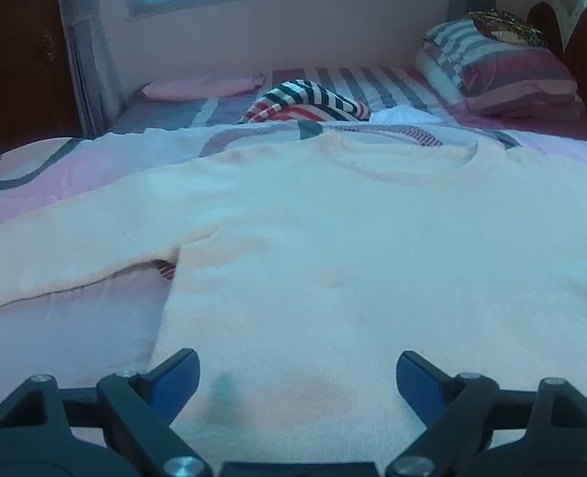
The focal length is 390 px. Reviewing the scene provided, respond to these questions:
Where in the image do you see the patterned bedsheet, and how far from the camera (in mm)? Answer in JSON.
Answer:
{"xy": [22, 327], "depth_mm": 206}

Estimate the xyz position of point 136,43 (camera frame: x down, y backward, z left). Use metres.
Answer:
(-0.958, -1.619, 0.759)

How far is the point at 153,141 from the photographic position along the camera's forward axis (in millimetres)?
429

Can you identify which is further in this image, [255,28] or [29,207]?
[255,28]

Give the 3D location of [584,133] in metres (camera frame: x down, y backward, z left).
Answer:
(-0.389, -1.046, -1.002)

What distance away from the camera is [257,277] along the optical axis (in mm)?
233

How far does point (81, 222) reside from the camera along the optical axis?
0.968 ft

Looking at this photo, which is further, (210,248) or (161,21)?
(161,21)

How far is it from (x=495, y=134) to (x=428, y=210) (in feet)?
0.704

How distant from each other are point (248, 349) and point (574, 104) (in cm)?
145.1

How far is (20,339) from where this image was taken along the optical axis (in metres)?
0.198

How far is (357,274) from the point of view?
0.746ft

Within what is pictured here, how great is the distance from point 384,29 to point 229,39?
717mm

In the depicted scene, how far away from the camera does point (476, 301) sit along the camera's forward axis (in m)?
0.200

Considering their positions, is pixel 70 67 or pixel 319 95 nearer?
pixel 319 95

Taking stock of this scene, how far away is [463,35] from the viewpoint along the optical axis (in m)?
1.271

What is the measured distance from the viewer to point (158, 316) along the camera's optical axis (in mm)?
215

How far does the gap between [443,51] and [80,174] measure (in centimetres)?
144.1
